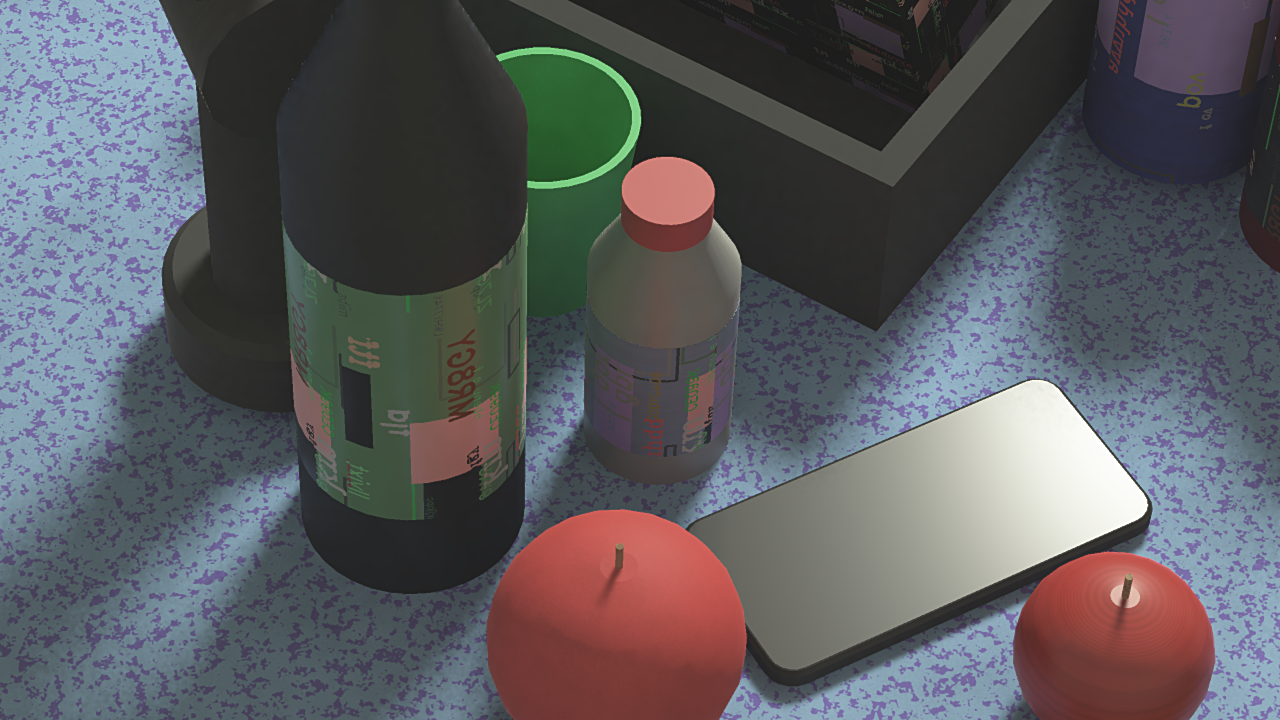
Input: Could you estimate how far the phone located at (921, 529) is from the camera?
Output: 1.28m
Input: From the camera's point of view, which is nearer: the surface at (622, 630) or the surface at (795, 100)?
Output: the surface at (622, 630)
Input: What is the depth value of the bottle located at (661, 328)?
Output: 1.24m
